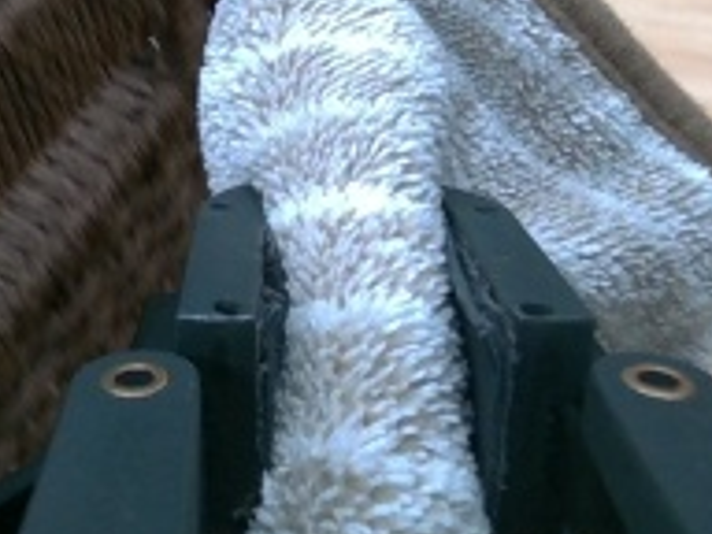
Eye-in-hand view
Of pixel (272, 87) and pixel (450, 443), the one nearer the lens is pixel (450, 443).
Of pixel (172, 435) and pixel (383, 46), the one in front from the camera's view is pixel (172, 435).
The estimated depth of pixel (309, 402) from the camera is 0.085 m.
By my estimate, pixel (179, 376) is 0.069 m from the camera.
The distance between the lens and pixel (276, 135) is 0.103 m.
